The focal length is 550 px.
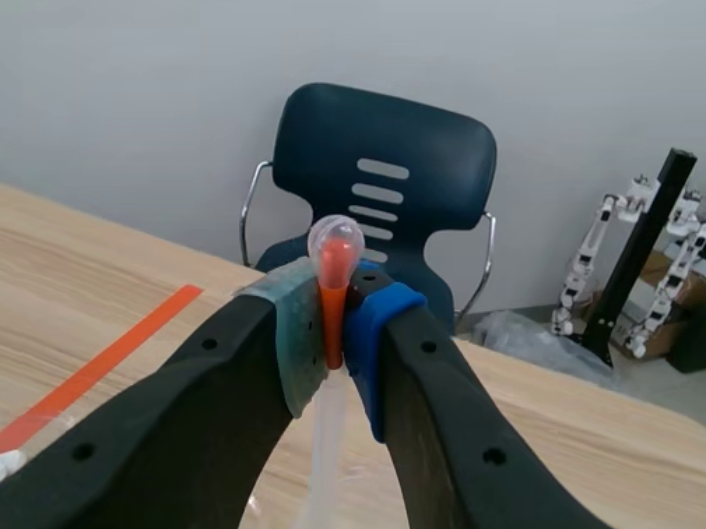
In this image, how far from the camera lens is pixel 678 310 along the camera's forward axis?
183.2 cm

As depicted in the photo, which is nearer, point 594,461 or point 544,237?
point 594,461

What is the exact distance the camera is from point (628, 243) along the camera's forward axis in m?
1.64

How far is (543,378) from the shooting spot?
0.54m

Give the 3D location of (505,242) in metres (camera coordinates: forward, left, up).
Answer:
(1.661, -0.470, 0.069)

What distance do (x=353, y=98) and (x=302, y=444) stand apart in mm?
814

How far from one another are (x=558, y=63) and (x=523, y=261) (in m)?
0.63

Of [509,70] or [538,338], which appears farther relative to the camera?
[538,338]

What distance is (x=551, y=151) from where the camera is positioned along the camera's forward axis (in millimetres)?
1517

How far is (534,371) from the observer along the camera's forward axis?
0.54 meters

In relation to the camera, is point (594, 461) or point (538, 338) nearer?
point (594, 461)

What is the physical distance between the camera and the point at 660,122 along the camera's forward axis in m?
1.58

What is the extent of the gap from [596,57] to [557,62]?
0.399ft

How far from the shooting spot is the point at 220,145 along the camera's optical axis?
1217mm

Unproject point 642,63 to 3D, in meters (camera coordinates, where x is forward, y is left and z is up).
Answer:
(1.441, -0.790, 0.551)

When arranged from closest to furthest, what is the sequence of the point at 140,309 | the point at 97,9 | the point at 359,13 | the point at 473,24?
the point at 140,309
the point at 97,9
the point at 359,13
the point at 473,24

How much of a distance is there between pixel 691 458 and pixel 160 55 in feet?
3.55

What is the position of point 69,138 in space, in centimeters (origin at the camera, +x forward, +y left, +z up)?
(111.8, 56.2, 25.0)

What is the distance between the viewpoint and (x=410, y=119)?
42.97 inches

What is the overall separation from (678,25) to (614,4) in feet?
0.80

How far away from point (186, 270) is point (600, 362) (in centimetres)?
141.1

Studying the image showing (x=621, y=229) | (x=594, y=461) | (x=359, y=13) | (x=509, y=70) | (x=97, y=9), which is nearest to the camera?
(x=594, y=461)

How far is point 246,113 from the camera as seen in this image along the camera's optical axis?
1194 mm
